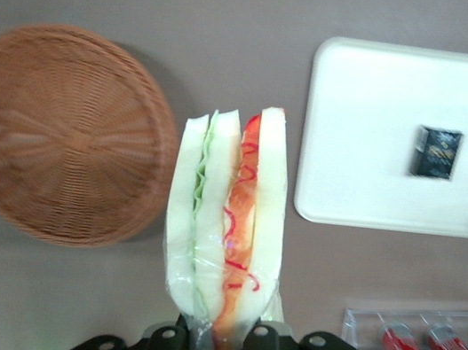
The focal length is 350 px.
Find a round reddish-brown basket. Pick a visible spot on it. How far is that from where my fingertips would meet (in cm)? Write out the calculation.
Where the fingertips would meet: pixel (240, 301), depth ≈ 16.3 cm
Round reddish-brown basket: pixel (79, 142), depth ≈ 49.0 cm
Ahead = object depth − fingertip depth = 49.0 − 16.3 = 32.7 cm
Right of the fingertips ≈ -25.5 cm
Down from the fingertips ≈ -12.3 cm
Straight-line distance = √(ahead² + right² + down²) = √(32.7² + (-25.5)² + (-12.3)²) = 43.3 cm
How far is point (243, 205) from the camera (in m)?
0.128
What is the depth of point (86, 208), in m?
0.515
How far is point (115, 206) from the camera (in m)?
0.511
